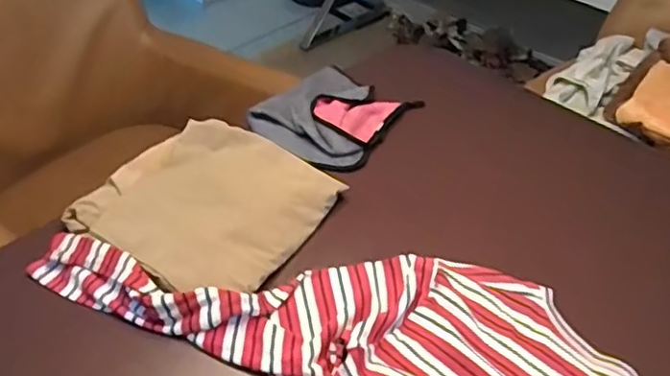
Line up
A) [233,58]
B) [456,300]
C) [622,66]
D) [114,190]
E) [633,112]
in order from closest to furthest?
[456,300] → [114,190] → [633,112] → [622,66] → [233,58]

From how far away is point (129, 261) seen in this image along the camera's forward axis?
67.4 cm

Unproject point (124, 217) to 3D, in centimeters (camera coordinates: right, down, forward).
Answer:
(-24.4, 3.4, 73.0)

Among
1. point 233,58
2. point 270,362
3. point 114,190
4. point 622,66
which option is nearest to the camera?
point 270,362

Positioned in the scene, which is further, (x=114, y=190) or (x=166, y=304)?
(x=114, y=190)

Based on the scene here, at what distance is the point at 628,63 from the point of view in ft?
4.497

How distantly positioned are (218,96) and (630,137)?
837 millimetres

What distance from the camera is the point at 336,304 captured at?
2.217 ft

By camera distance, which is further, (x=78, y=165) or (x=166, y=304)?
(x=78, y=165)

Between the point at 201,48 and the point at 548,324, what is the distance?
3.852ft

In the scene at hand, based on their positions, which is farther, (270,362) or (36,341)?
(36,341)

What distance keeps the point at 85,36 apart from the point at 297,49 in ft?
5.117

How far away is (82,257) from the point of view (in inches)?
27.11

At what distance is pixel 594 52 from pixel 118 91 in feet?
3.526

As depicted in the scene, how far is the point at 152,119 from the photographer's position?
1.391 metres

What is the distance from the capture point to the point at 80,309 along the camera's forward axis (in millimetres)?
683

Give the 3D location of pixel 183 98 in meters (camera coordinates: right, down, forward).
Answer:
(-0.322, -0.191, 1.341)

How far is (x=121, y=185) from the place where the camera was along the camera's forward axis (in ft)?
2.541

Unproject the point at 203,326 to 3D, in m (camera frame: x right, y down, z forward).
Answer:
(-0.132, 0.139, 0.633)

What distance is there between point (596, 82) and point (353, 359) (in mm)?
951

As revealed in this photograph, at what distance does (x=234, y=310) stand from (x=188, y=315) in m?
0.048

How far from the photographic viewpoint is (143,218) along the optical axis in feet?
2.404

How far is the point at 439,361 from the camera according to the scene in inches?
24.82
